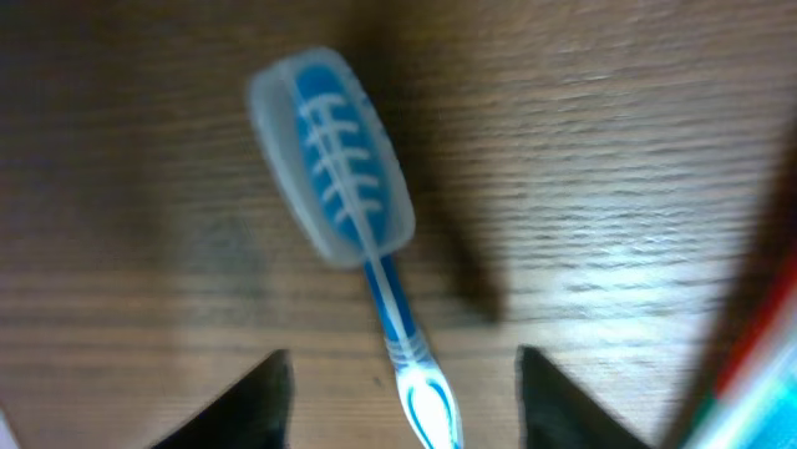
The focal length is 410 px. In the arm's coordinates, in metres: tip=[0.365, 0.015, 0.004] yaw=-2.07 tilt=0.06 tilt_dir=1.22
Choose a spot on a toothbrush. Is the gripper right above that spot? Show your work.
Toothbrush: at (328, 149)
Spot straight below the gripper: (394, 364)
Error right in the image ≈ -0.011 m
Error up in the image ≈ 0.054 m
Image right, in the arm's axes = (cos(yaw), sin(yaw)) = (cos(-2.07), sin(-2.07)) = (-0.479, -0.878)
Image up, in the arm's axes = (-sin(yaw), cos(yaw)) = (0.878, -0.479)
Move = error right × image right + error up × image up = -0.011 × (-0.479, -0.878) + 0.054 × (0.878, -0.479) = (0.053, -0.016) m
Goal = tip + move = (0.365, 0.015) + (0.053, -0.016) = (0.418, -0.001) m
Distance to move = √(0.053² + (-0.016)²) = 0.055 m
Lined up (within 0.02 m)? 0.055 ≥ 0.02, so no
